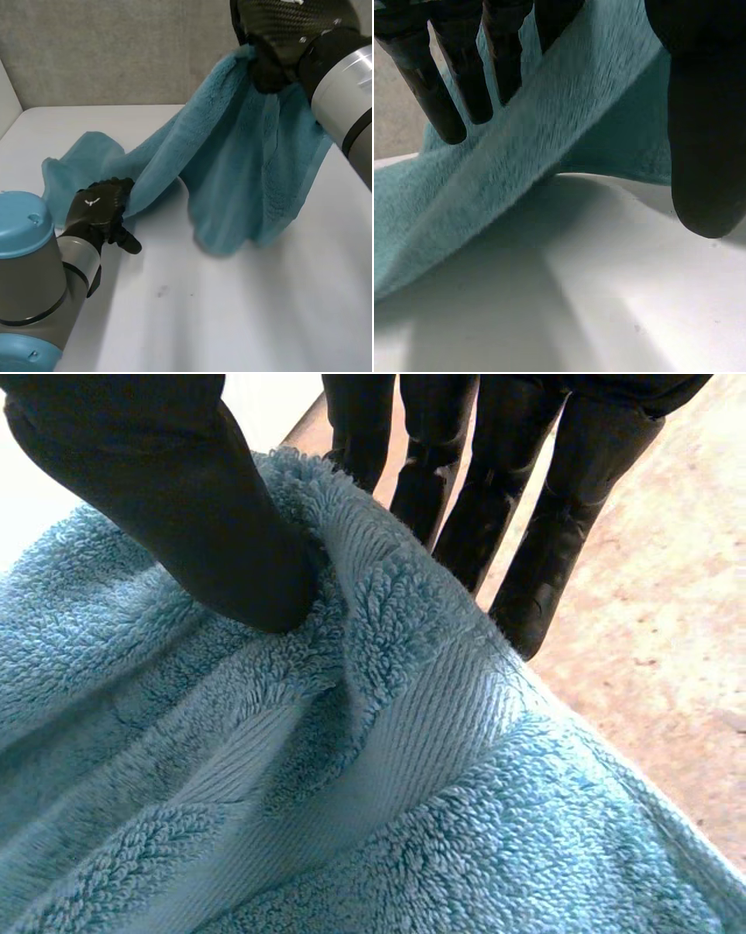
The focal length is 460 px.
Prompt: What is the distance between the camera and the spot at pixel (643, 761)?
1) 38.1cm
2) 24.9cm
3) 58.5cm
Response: 3)

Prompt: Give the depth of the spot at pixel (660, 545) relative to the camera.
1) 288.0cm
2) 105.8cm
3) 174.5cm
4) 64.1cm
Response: 4)

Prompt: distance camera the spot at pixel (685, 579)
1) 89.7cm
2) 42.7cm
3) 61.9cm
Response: 3)

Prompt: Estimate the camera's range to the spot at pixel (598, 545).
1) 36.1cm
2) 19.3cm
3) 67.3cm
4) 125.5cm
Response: 3)

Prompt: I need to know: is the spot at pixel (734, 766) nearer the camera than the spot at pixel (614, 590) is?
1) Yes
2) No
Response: 1)

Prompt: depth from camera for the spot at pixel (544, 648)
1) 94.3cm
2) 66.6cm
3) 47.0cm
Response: 2)

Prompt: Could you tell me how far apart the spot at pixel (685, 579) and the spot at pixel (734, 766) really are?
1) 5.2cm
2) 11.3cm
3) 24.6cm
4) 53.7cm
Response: 3)

